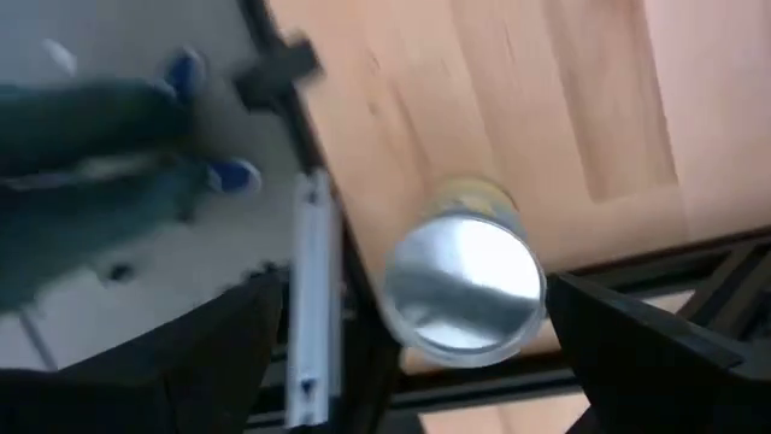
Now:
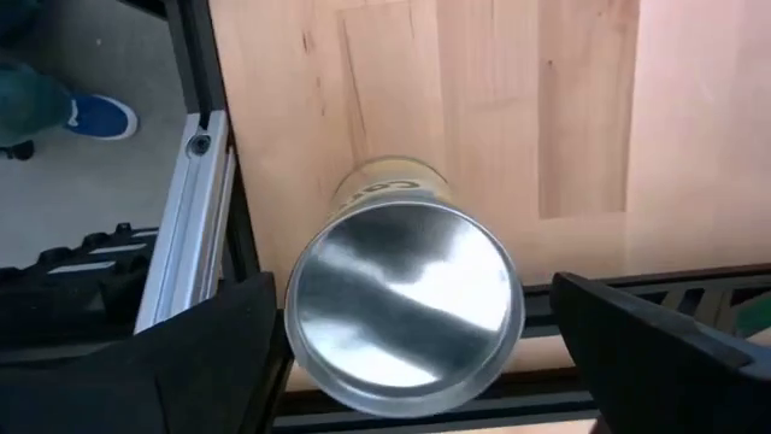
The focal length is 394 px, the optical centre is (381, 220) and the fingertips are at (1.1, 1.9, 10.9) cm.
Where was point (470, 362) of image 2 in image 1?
[514, 330]
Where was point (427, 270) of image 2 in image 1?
[473, 265]
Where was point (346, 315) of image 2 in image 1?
[424, 301]
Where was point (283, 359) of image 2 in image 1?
[399, 349]
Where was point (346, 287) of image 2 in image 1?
[421, 282]
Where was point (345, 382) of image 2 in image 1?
[429, 345]
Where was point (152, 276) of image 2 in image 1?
[299, 300]
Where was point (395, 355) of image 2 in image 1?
[461, 326]
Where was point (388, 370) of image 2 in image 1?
[457, 337]
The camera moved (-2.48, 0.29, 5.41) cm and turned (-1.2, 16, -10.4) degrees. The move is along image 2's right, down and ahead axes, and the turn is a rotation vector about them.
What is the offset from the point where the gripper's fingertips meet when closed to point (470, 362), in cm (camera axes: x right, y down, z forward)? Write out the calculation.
In image 1: (514, 330)
Lens distortion: small
Corrected for the turn = (514, 330) rotated by (1.2, -16, 10.4) degrees = (380, 328)
Disparity in x = 380 - 470 = -90 px
Pixels from centre = 380 - 381 = -1 px
Depth = (focal length × move right - pixels from centre × move ahead) / disparity = (394 × (-2.48) - (-1) × 5.41) / (-90) = (-977.12 - (-5.41)) / (-90) = -971.71 / (-90) = 10.8 cm
Right of the camera = (x - centre x) × depth / focal length = (470 - 381) × 10.8 / 394 = 2.4 cm
Down from the camera = (y - centre y) × depth / focal length = (362 - 220) × 10.8 / 394 = 3.9 cm
Offset = (right, down, depth) - fingertips = (2.4, 3.9, 10.8) - (1.1, 1.9, 10.9) = (1.3, 2.0, -0.1) cm
Would the fingertips close on that exact spot? no
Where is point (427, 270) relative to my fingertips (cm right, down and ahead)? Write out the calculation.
In image 1: (473, 265)
Lens distortion: small
Corrected for the turn = (473, 265) rotated by (1.2, -16, 10.4) degrees = (353, 261)
Disparity in x = 353 - 427 = -74 px
Pixels from centre = 353 - 381 = -28 px
Depth = (focal length × move right - pixels from centre × move ahead) / disparity = (394 × (-2.48) - (-28) × 5.41) / (-74) = (-977.12 - (-151.48)) / (-74) = -825.64 / (-74) = 11.2 cm
Right of the camera = (x - centre x) × depth / focal length = (427 - 381) × 11.2 / 394 = 1.3 cm
Down from the camera = (y - centre y) × depth / focal length = (270 - 220) × 11.2 / 394 = 1.4 cm
Offset = (right, down, depth) - fingertips = (1.3, 1.4, 11.2) - (1.1, 1.9, 10.9) = (0.2, -0.5, 0.3) cm
Would the fingertips close on that exact spot? yes
